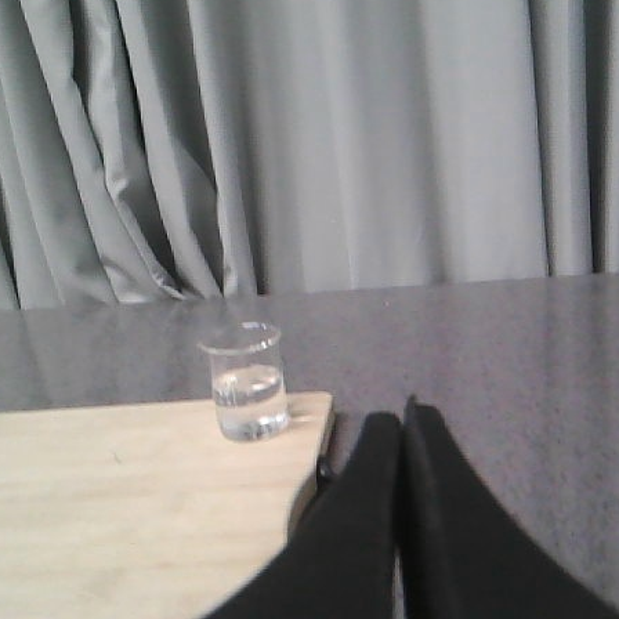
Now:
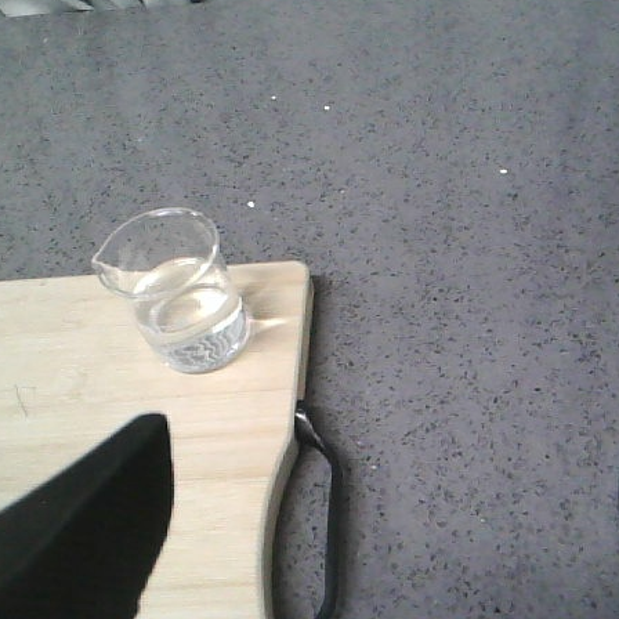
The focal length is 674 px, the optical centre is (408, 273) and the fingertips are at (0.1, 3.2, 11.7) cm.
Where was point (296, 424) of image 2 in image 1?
[317, 466]
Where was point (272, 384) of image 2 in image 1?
[302, 445]
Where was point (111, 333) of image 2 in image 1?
[187, 427]
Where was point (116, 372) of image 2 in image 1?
[188, 444]
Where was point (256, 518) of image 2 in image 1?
[284, 504]
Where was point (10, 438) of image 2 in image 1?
[106, 475]
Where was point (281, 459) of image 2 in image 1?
[305, 479]
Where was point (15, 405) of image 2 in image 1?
[112, 460]
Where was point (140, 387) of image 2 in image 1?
[205, 450]
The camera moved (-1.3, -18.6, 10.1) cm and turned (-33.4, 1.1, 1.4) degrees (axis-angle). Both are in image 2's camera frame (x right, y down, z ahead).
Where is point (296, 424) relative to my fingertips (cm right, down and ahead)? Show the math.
Same point in image 1: (317, 466)
Lens distortion: small
Corrected for the turn = (317, 466) rotated by (33.4, -1.1, -1.4) degrees = (303, 64)
Parallax in y = 64 - 424 = -360 px
Pixels from centre = 64 - 273 = -209 px
Depth = (focal length * move down - pixels from centre * move ahead) / parallax = (674 * (-18.6) - (-209) * 10.1) / (-360) = (-12536.4 - (-2110.9)) / (-360) = -10425.5 / (-360) = 29.0 cm
Right of the camera = (x - centre x) * depth / focal length = (296 - 408) * 29.0 / 674 = -4.8 cm
Down from the camera = (y - centre y) * depth / focal length = (424 - 273) * 29.0 / 674 = 6.5 cm
Offset = (right, down, depth) - fingertips = (-4.8, 6.5, 29.0) - (0.1, 3.2, 11.7) = (-4.9, 3.3, 17.3) cm
Between the fingers? no
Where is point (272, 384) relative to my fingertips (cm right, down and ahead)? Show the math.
Same point in image 1: (302, 445)
Lens distortion: small
Corrected for the turn = (302, 445) rotated by (33.4, -1.1, -1.4) degrees = (285, 43)
Parallax in y = 43 - 384 = -341 px
Pixels from centre = 43 - 273 = -230 px
Depth = (focal length * move down - pixels from centre * move ahead) / parallax = (674 * (-18.6) - (-230) * 10.1) / (-341) = (-12536.4 - (-2323)) / (-341) = -10213.4 / (-341) = 30.0 cm
Right of the camera = (x - centre x) * depth / focal length = (272 - 408) * 30.0 / 674 = -6.1 cm
Down from the camera = (y - centre y) * depth / focal length = (384 - 273) * 30.0 / 674 = 4.9 cm
Offset = (right, down, depth) - fingertips = (-6.1, 4.9, 30.0) - (0.1, 3.2, 11.7) = (-6.2, 1.7, 18.3) cm
Between the fingers? no
